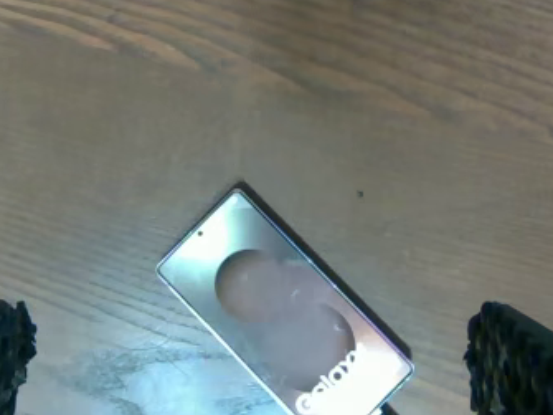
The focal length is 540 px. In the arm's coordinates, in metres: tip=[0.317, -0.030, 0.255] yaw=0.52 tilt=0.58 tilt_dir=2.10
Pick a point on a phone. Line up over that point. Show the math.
Phone: pixel (245, 276)
Spot straight below the gripper: (250, 246)
Offset right in the picture ≈ -0.003 m
Offset up in the picture ≈ -0.020 m
Picture right, in the arm's axes = (cos(yaw), sin(yaw)) = (cos(0.52), sin(0.52)) = (0.868, 0.497)
Picture up, in the arm's axes = (-sin(yaw), cos(yaw)) = (-0.497, 0.868)
Move = offset right × picture right + offset up × picture up = -0.003 × (0.868, 0.497) + (-0.020) × (-0.497, 0.868) = (0.007, -0.019) m
Goal = tip + move = (0.317, -0.030) + (0.007, -0.019) = (0.324, -0.049) m
Distance to move = √(0.007² + (-0.019)²) = 0.02025 m
Lined up to begin with (within 0.02 m)? 0.02025 ≥ 0.02, so no
